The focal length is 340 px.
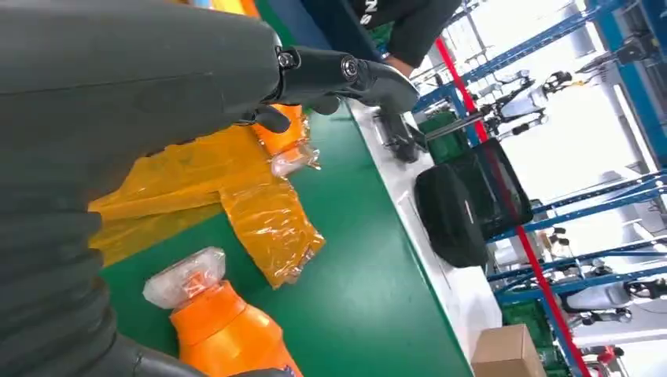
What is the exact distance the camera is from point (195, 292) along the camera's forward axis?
0.248 metres

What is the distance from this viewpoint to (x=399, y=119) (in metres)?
0.838

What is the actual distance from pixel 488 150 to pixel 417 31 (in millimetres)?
888

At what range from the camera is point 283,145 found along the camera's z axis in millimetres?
397

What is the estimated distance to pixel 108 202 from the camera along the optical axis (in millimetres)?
257

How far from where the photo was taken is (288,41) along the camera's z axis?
0.609 m

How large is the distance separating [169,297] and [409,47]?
0.795 meters

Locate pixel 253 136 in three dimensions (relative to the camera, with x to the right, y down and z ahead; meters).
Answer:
(-0.107, -0.067, 0.420)

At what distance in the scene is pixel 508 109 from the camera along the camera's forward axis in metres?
3.106

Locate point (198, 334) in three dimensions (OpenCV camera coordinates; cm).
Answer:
(-10.1, 10.4, 24.1)

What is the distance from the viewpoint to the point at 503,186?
4.984ft

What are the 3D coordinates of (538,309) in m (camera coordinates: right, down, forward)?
(1.326, 0.795, 2.219)

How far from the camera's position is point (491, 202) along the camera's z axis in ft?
5.044

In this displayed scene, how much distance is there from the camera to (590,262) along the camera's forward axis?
238.6cm
